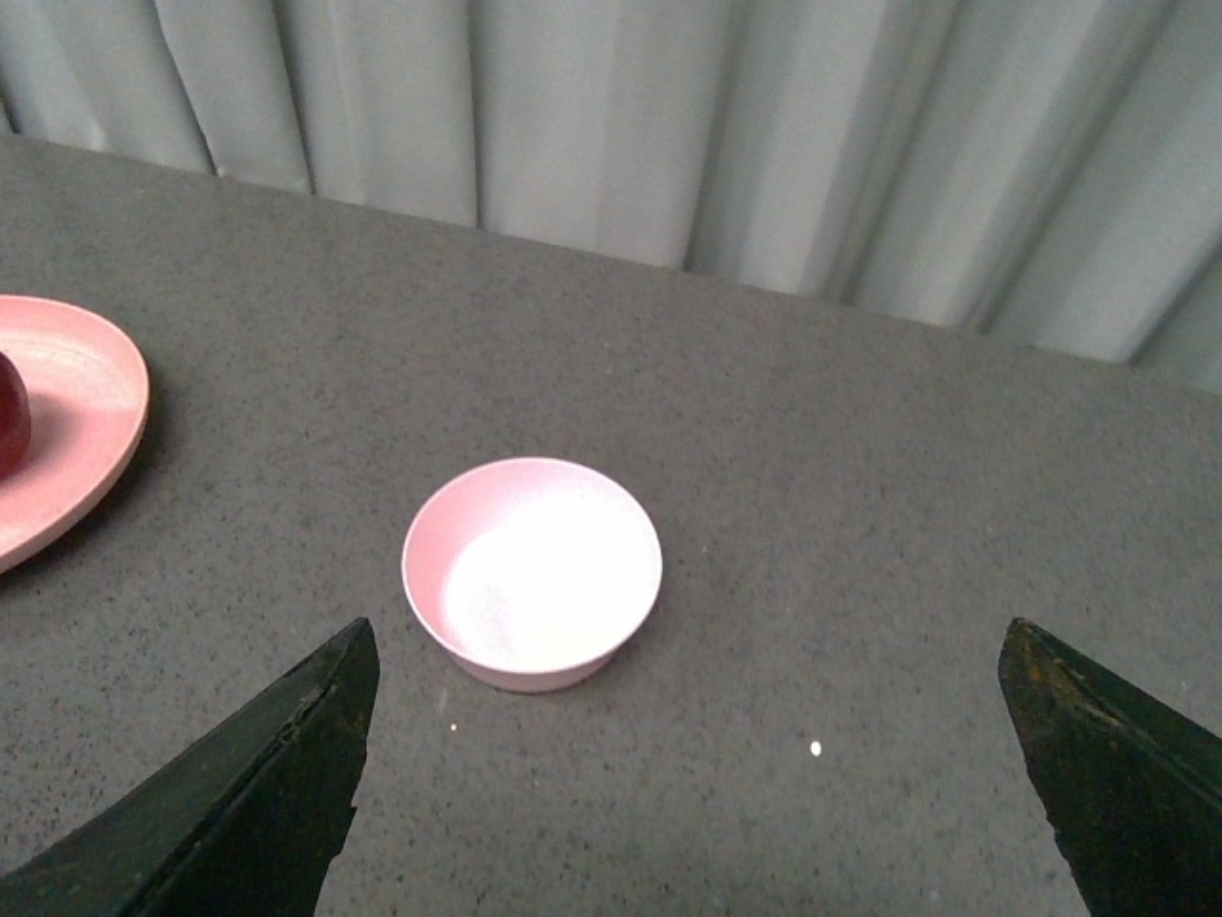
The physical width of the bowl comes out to 0.117 m.
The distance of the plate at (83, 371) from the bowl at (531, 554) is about 0.303 m.
